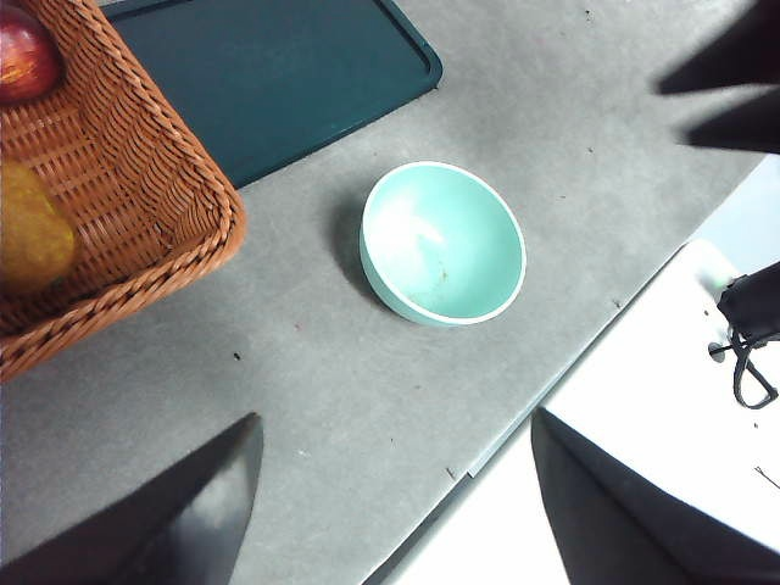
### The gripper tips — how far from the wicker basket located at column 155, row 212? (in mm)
278 millimetres

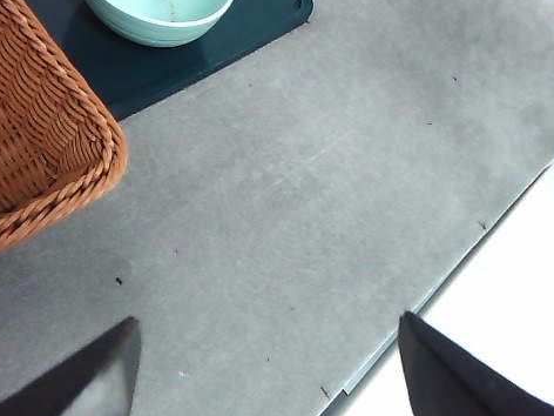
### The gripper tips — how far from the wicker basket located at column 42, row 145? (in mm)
278 millimetres

